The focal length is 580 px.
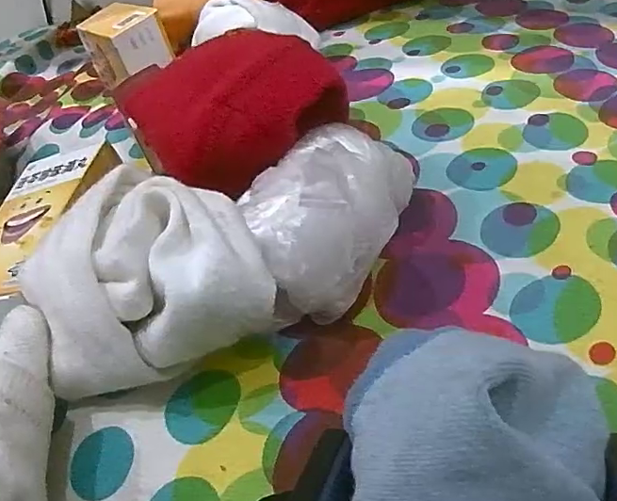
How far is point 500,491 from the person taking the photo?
0.09 m

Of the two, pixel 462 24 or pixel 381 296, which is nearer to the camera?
pixel 381 296

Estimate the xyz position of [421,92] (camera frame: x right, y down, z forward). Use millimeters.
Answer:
(46, -68, 240)

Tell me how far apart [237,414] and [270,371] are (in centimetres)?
1.5

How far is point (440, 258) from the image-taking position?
0.555 feet

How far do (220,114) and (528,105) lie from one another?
12.0cm

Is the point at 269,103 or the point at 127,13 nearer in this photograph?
the point at 269,103

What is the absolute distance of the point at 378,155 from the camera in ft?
0.52

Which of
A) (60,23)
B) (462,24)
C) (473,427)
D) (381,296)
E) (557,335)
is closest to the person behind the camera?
(473,427)

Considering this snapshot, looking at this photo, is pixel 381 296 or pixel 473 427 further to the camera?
pixel 381 296

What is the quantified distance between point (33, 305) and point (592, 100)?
8.33 inches

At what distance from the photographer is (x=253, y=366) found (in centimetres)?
16.3

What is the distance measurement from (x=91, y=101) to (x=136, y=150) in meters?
0.11

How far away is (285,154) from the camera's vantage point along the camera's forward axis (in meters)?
0.17

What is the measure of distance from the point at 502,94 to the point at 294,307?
136 millimetres

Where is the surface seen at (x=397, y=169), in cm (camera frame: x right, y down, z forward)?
(2.5, -2.3, 16.4)

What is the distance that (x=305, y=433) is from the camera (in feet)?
0.47

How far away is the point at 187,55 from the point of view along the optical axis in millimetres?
216

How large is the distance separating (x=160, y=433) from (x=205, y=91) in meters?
0.10

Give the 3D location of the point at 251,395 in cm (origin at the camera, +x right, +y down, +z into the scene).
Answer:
(-1.7, 3.9, 15.6)

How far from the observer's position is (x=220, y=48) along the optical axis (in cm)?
20.0

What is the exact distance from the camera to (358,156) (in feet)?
0.51

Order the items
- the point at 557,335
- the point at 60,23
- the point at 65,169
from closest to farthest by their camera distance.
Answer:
the point at 557,335 < the point at 65,169 < the point at 60,23
